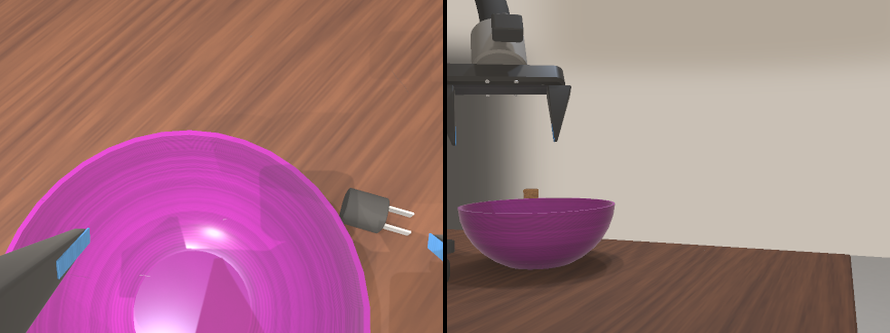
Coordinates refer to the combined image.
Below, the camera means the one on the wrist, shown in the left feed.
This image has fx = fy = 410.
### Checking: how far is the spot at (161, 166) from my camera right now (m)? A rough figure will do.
Approximately 0.25 metres

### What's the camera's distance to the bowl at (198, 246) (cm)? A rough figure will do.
Approximately 27 centimetres

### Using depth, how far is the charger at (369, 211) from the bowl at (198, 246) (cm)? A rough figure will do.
Approximately 11 centimetres

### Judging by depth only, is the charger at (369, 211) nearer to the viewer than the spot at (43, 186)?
Yes

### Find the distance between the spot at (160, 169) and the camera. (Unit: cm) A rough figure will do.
Approximately 25 centimetres

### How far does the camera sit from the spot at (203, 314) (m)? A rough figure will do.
Approximately 0.26 metres

